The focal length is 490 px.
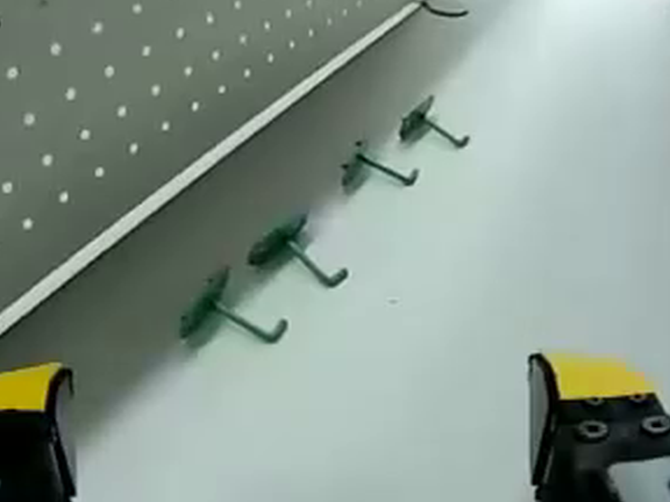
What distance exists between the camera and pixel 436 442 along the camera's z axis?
0.207 meters

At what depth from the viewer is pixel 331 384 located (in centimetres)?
22.8

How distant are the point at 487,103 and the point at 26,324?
0.368 m

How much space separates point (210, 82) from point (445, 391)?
0.230 meters

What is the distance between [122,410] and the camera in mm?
215

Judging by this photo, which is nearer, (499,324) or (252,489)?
(252,489)

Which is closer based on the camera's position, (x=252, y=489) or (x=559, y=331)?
(x=252, y=489)

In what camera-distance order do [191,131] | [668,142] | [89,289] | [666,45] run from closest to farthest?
1. [89,289]
2. [191,131]
3. [668,142]
4. [666,45]

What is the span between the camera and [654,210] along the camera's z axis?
0.953ft

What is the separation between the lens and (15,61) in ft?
0.577

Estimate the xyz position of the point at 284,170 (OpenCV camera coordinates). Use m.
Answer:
(-0.034, -0.054, 0.328)

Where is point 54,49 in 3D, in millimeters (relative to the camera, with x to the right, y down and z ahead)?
(-135, -91, 193)

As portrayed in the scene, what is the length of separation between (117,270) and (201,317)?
0.067 meters

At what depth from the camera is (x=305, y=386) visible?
8.96 inches

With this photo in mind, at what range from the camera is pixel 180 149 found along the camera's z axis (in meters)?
0.299

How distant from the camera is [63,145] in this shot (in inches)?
8.75

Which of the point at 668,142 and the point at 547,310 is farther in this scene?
the point at 668,142

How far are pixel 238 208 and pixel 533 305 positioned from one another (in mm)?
186

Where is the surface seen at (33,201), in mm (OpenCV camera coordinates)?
(-156, -19, 221)

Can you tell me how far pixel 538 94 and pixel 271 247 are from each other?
0.274 m

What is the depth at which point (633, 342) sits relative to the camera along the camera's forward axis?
230 millimetres

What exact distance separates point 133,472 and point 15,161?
15.8 centimetres

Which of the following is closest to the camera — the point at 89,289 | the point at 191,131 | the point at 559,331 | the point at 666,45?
the point at 559,331
